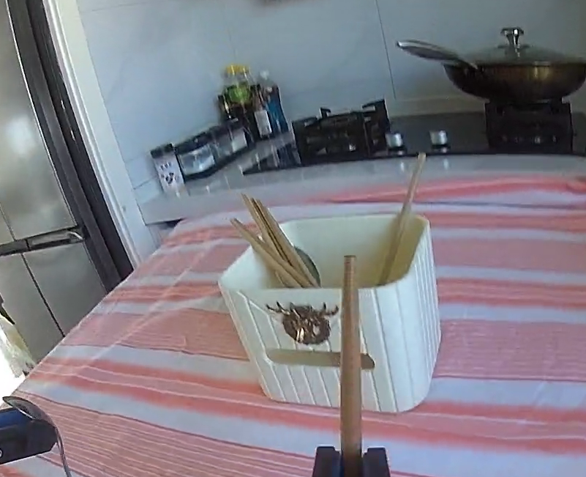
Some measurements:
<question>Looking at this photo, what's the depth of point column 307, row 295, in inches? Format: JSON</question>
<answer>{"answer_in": 12.7}</answer>
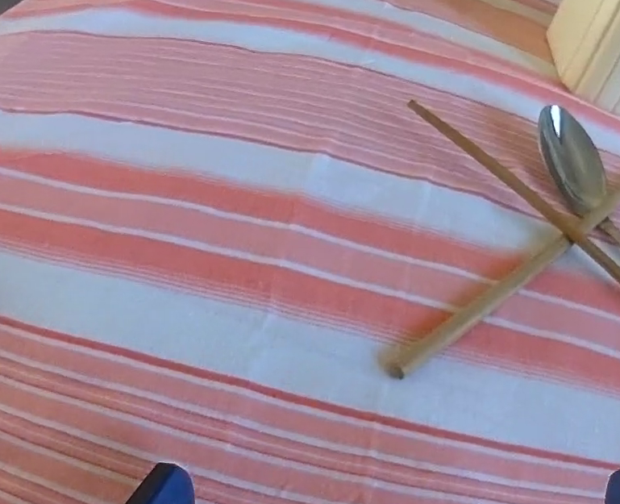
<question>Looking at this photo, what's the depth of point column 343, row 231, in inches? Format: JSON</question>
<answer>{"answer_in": 7.1}</answer>
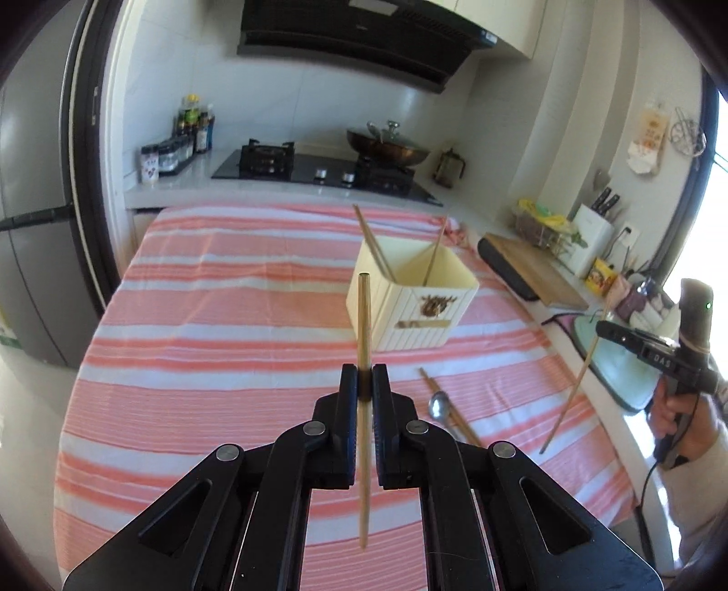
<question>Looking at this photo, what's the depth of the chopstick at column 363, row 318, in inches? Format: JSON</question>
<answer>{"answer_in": 5.8}</answer>
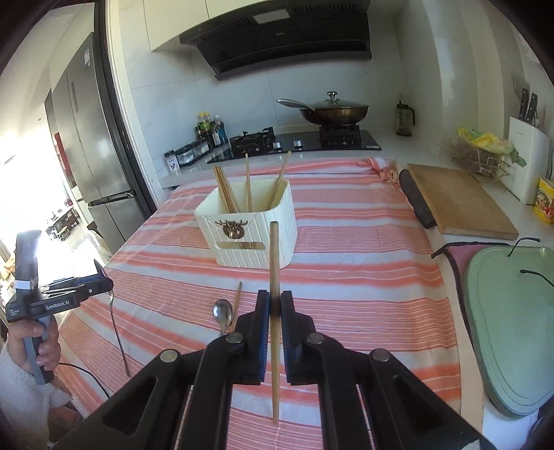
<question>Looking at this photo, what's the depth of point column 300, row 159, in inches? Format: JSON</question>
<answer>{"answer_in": 27.9}</answer>
